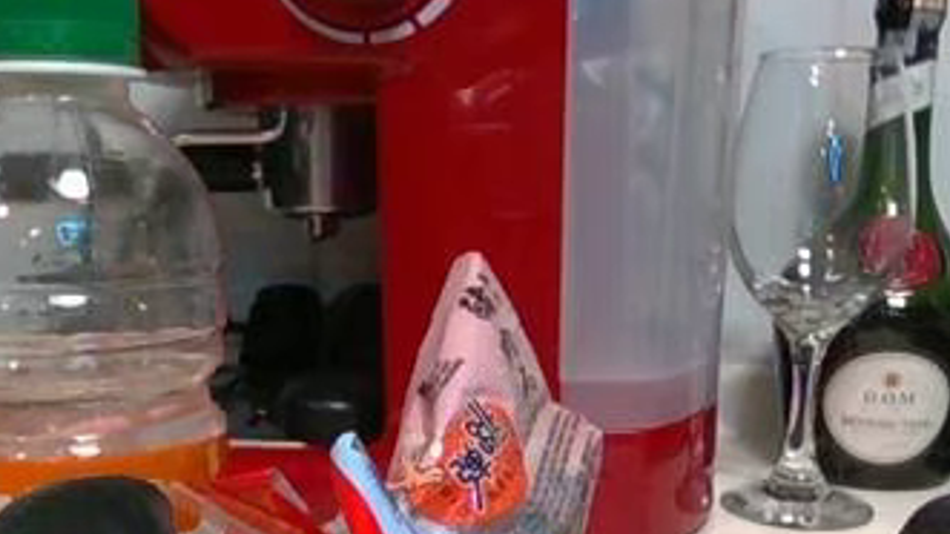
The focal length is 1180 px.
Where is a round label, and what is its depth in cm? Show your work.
Position in the image: (882, 397)
Edges: (822, 407), (948, 407)
Size in pixels = 948 − 822 = 126 px
Physical size ≈ 5.9 cm
Depth = focal length × physical size ÷ size in pixels = 1180 × 5.9 ÷ 126 = 55.3 cm
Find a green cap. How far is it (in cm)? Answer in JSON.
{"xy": [58, 1], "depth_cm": 20.4}
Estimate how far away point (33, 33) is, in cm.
20.4
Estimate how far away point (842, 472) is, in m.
0.57
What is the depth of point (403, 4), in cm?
42.1
